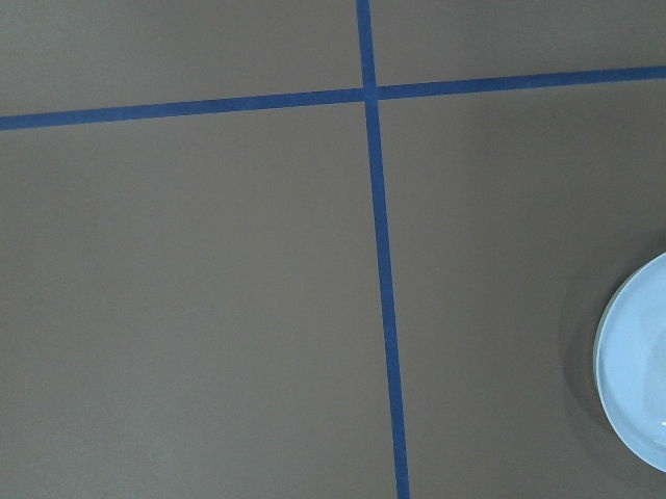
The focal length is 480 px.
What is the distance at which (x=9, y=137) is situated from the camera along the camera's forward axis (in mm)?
360

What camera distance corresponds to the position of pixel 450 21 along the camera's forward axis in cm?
36.3

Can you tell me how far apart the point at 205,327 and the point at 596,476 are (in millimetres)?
335

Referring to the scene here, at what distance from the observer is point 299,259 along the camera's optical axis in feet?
1.22

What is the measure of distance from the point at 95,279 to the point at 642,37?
0.46m

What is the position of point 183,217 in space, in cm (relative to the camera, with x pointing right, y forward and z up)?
(-11.3, 36.7, 2.6)

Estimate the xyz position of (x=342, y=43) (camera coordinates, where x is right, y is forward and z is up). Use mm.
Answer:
(7, 362, 157)

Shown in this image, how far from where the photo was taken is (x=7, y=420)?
0.37 meters

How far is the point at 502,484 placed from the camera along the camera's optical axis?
1.268 ft

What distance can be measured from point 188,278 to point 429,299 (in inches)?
7.33

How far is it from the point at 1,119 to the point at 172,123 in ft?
0.42

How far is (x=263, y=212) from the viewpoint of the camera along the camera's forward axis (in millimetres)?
369

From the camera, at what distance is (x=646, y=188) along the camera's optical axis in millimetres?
374

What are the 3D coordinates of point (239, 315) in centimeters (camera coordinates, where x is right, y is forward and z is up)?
(-7.2, 37.3, -4.9)

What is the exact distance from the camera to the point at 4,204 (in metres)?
0.36

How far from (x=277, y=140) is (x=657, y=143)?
293mm

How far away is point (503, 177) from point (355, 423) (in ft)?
0.73

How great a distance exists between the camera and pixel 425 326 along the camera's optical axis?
0.38 metres
